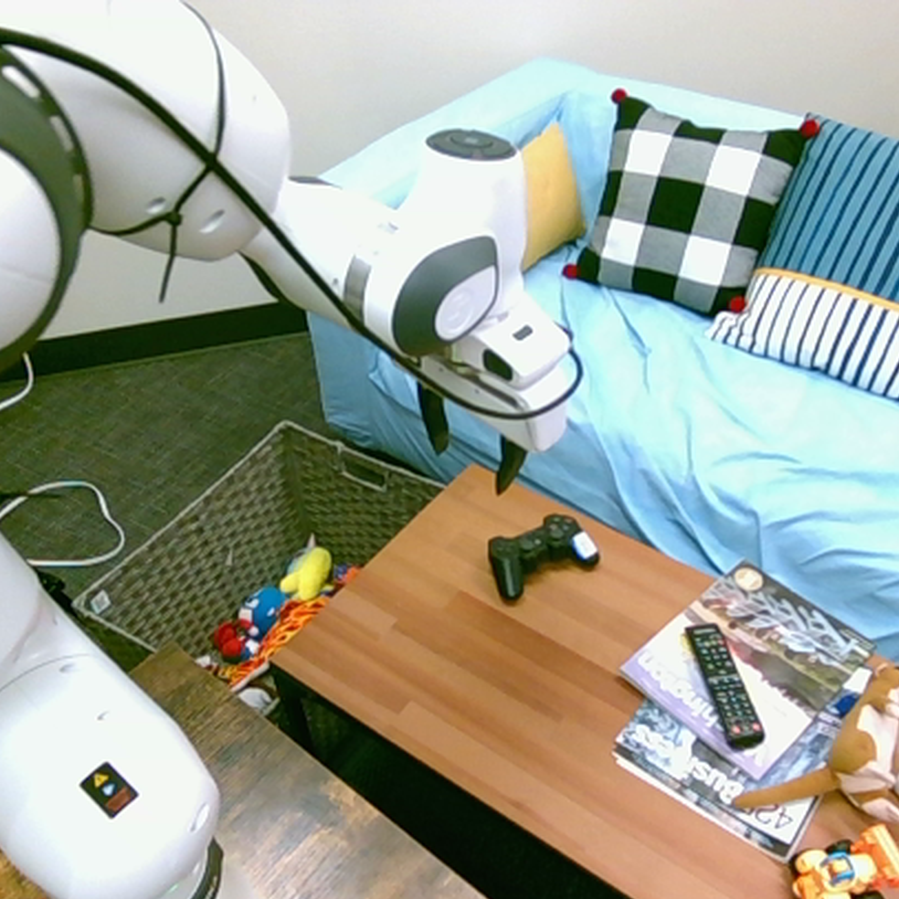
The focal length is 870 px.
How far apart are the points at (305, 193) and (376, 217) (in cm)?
5.8
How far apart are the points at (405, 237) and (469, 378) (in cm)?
19.8
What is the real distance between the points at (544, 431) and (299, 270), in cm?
24.9
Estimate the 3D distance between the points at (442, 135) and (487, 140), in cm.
3.3
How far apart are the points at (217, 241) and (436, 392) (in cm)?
43.7
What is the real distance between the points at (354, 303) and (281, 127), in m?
0.214
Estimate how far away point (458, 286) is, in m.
0.612
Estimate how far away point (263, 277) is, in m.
0.671
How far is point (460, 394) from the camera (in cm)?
81.4
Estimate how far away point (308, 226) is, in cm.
63.7
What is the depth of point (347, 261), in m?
0.622
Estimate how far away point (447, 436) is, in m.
0.912
